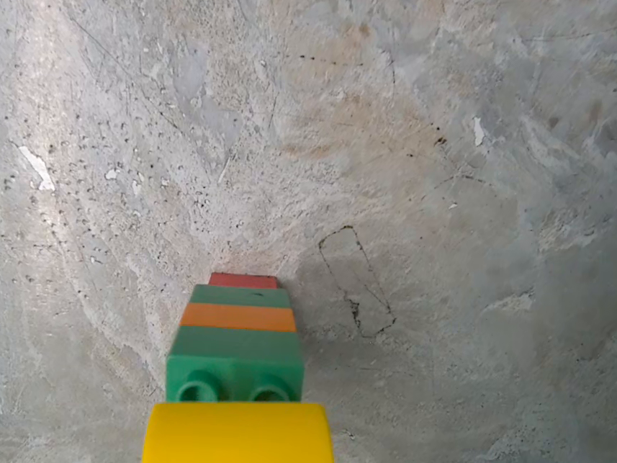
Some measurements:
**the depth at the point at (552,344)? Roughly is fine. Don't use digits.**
twenty-seven centimetres

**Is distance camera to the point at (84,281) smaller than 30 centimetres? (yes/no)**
yes

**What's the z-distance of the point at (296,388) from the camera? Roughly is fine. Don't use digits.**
eleven centimetres

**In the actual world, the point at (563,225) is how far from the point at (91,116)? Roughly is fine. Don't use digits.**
twenty-three centimetres

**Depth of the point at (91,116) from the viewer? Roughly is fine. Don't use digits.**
twenty-two centimetres

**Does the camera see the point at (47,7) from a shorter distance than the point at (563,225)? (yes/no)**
yes

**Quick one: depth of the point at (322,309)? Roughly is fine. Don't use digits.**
twenty-five centimetres

